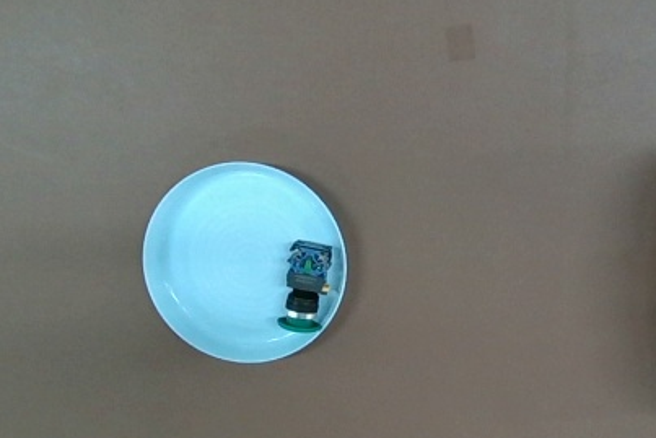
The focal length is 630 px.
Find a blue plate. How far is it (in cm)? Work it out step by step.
Location: (225, 228)
Edges: (244, 163), (244, 362)
Span in pixels = 362 - 163 = 199 px
Physical span: about 18.2 cm
Depth = focal length * physical span / span in pixels = 630 * 18.2 / 199 = 57.6 cm
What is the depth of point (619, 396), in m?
0.593
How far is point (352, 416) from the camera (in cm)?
60.3
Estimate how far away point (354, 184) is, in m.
0.568
